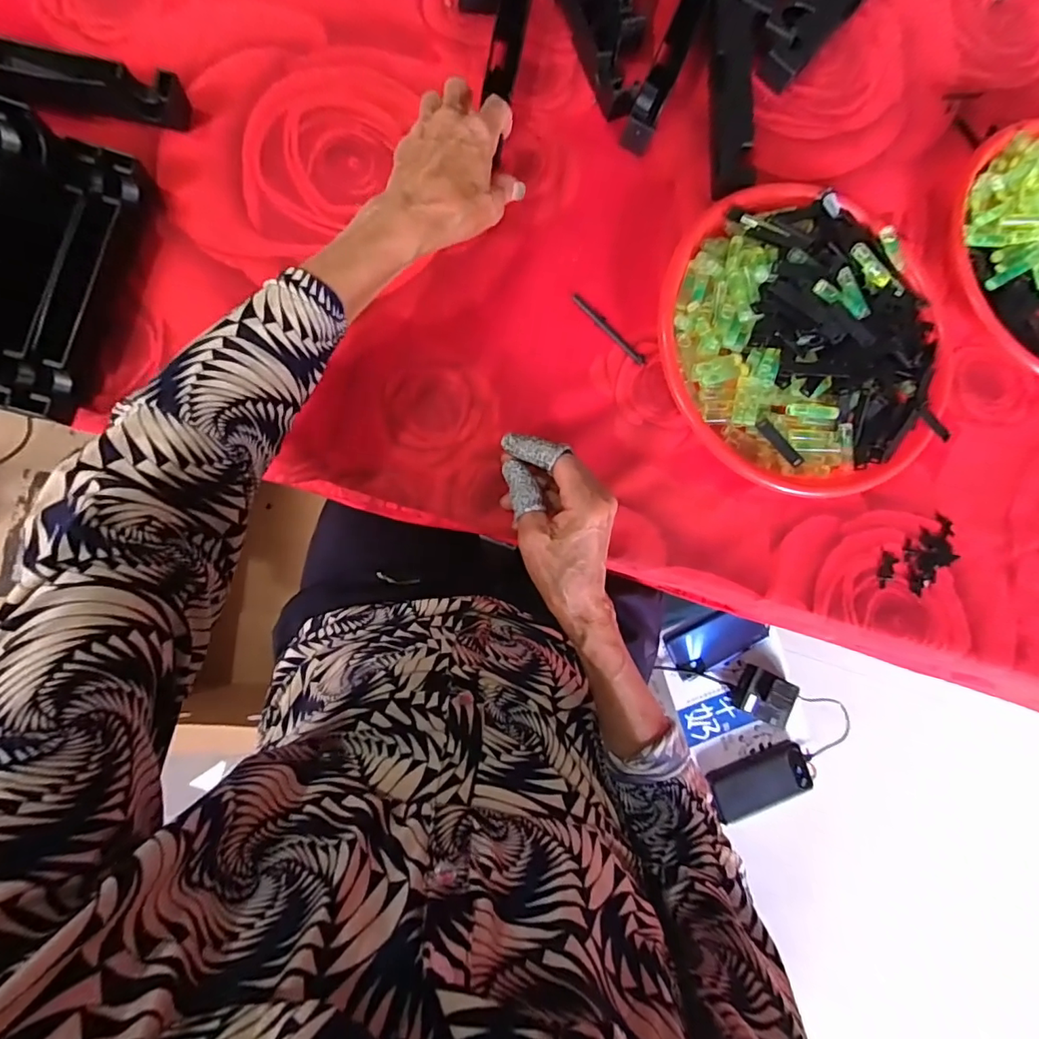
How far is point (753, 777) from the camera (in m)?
0.781
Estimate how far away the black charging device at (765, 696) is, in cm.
80.6
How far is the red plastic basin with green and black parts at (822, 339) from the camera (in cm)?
42.1
